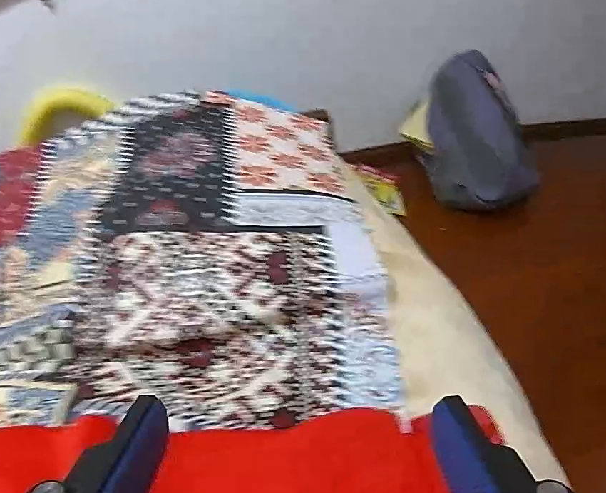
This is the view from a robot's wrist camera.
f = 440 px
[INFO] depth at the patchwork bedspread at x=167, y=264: 392mm
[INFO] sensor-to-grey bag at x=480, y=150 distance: 1178mm
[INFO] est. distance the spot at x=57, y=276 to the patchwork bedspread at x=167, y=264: 129mm
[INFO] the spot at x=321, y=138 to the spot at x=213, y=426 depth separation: 287mm
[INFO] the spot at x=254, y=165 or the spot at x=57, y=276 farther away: The spot at x=254, y=165
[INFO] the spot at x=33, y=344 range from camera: 353mm
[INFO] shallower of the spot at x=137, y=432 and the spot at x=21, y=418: The spot at x=137, y=432
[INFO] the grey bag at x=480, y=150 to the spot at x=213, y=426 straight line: 1127mm
